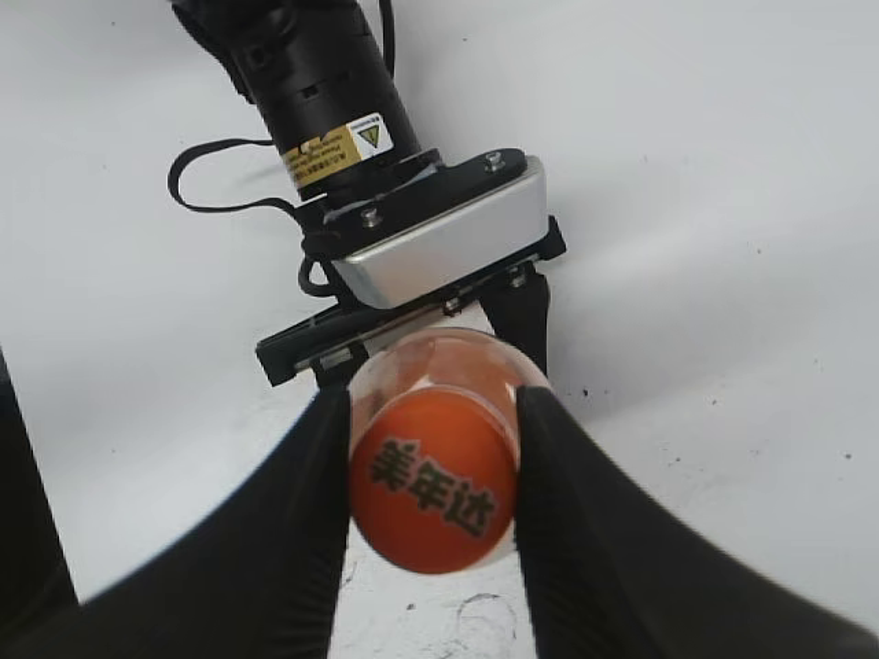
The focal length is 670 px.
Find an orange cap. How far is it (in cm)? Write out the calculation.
Location: (431, 474)
Edges: (432, 389), (432, 573)
Span in the image = 573 - 389 = 184 px
Real span: about 2.9 cm
Distance from the camera = focal length * real span / span in the image = 670 * 2.9 / 184 = 10.6 cm
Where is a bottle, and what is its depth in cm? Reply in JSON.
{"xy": [434, 426], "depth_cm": 10.9}
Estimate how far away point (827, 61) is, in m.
0.350
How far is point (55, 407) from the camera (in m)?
0.367
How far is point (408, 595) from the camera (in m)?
0.341
